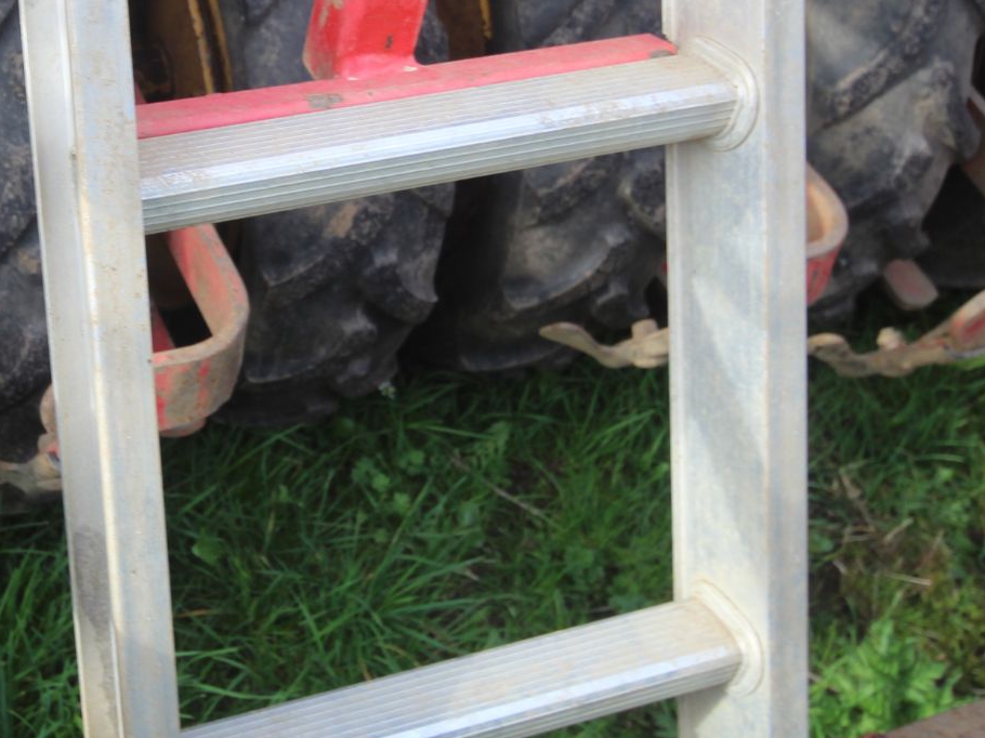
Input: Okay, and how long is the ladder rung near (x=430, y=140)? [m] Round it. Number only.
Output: 0.3
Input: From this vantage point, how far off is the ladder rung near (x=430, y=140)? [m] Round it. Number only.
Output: 1.2
